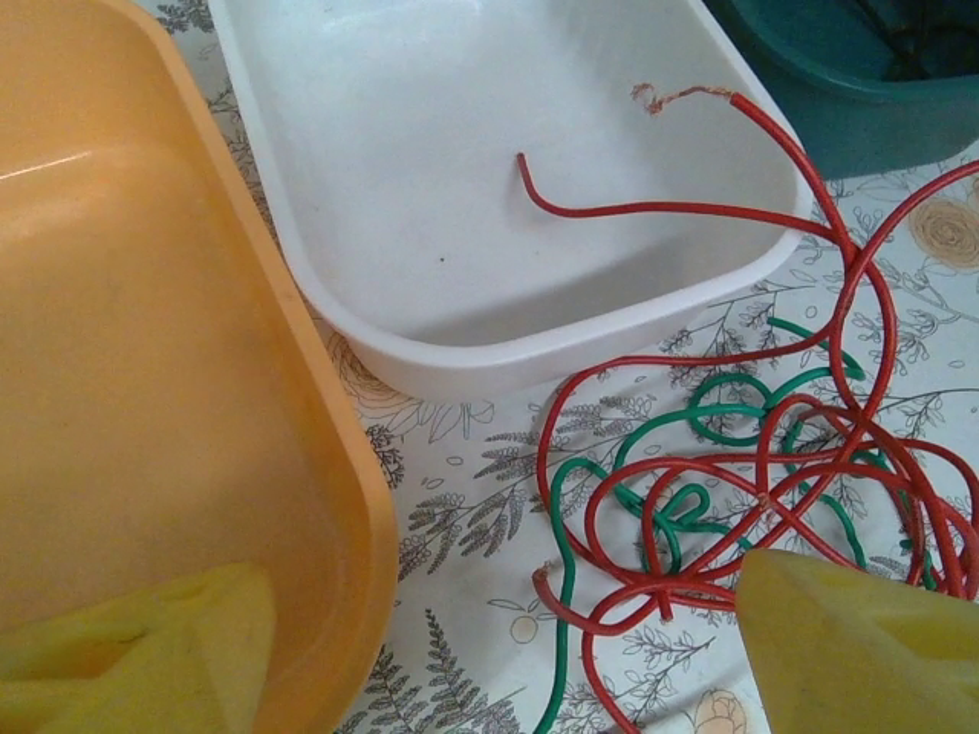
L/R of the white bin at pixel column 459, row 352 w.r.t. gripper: Left.
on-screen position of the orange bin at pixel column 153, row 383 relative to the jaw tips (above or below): Above.
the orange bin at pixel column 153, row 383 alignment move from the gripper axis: Left 12 centimeters / down 2 centimeters.
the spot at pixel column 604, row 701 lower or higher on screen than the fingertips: Lower.
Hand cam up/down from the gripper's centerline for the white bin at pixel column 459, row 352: Up.
